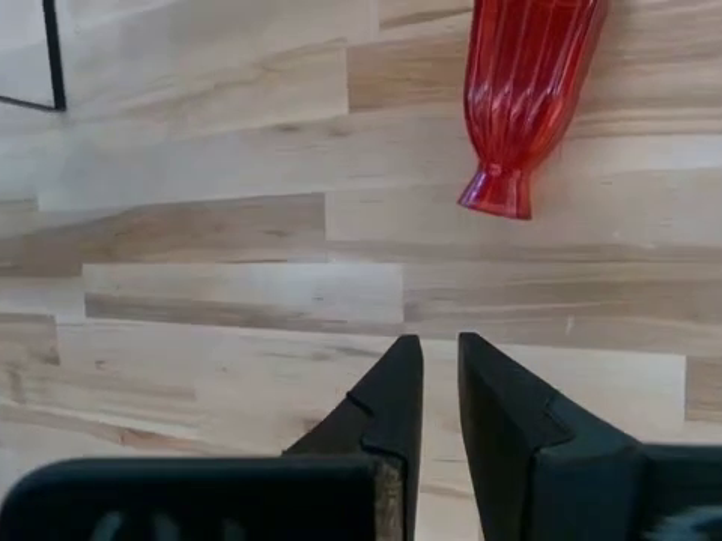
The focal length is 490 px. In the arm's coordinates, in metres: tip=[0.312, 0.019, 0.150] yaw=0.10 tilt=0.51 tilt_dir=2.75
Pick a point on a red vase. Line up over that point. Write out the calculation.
Red vase: pixel (531, 35)
Spot straight below the gripper: (550, 273)
Error right in the image ~ -0.005 m
Error up in the image ~ 0.104 m
Image right, in the arm's axes = (cos(yaw), sin(yaw)) = (cos(0.10), sin(0.10)) = (0.995, 0.100)
Image up, in the arm's axes = (-sin(yaw), cos(yaw)) = (-0.100, 0.995)
Move = error right * image right + error up * image up = -0.005 * (0.995, 0.100) + 0.104 * (-0.100, 0.995) = (-0.015, 0.103) m
Target = tip + move = (0.312, 0.019) + (-0.015, 0.103) = (0.297, 0.122) m
Distance to move = sqrt((-0.015)**2 + 0.103**2) = 0.104 m
Lined up already (within 0.02 m)? 0.104 >= 0.02, so no
